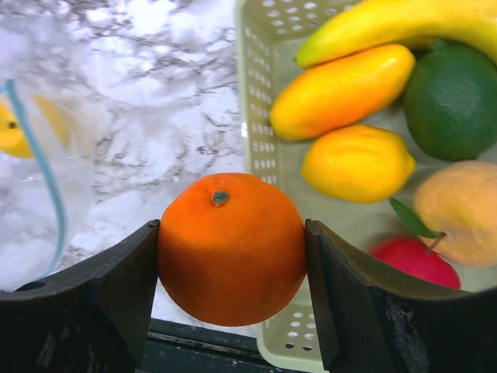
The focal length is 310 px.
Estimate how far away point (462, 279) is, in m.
0.268
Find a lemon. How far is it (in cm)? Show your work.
Position in the image: (357, 163)
Edge pixels: (308, 150), (409, 176)
Size in pixels = √((409 − 308)² + (176 − 150)²) = 104 px
Physical size ≈ 8.1 cm
Depth = focal length × physical size ÷ size in pixels = 310 × 8.1 ÷ 104 = 24.1 cm
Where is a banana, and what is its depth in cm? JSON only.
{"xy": [404, 23], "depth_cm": 20.6}
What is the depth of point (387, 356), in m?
0.063
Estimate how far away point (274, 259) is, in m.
0.120
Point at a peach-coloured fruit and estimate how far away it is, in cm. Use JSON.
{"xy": [462, 210], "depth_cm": 19.8}
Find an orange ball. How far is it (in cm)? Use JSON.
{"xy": [229, 242], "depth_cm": 11.8}
